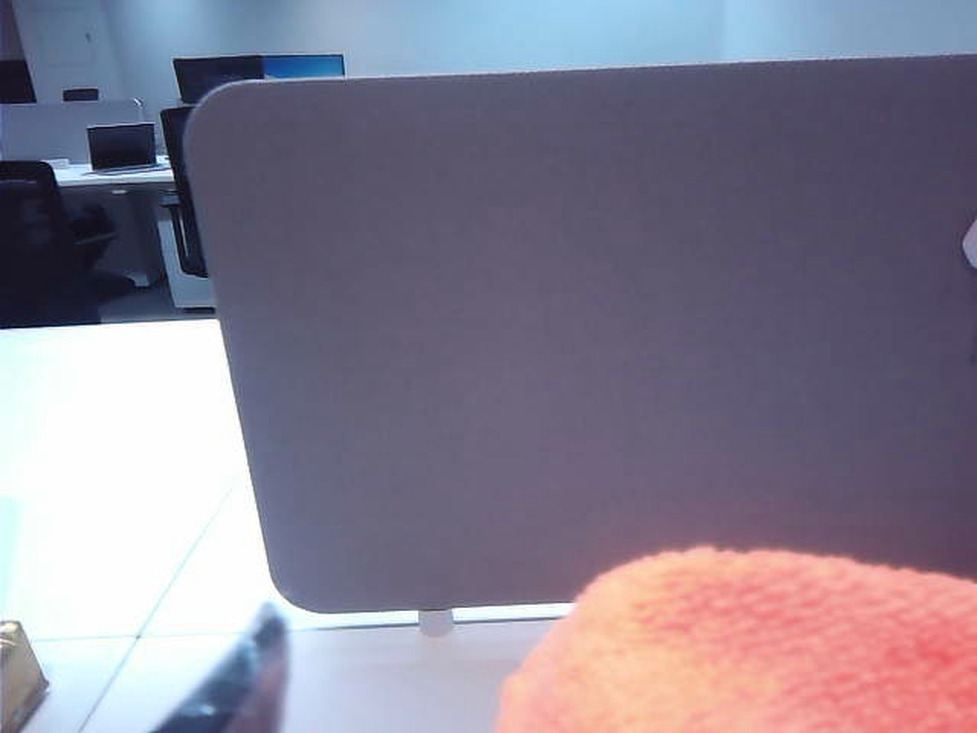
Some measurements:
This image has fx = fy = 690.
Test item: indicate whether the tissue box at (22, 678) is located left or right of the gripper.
left
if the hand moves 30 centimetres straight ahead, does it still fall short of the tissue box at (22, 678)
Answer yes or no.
no
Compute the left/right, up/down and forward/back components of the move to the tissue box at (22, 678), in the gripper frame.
27.0 centimetres left / 27.2 centimetres down / 19.5 centimetres forward
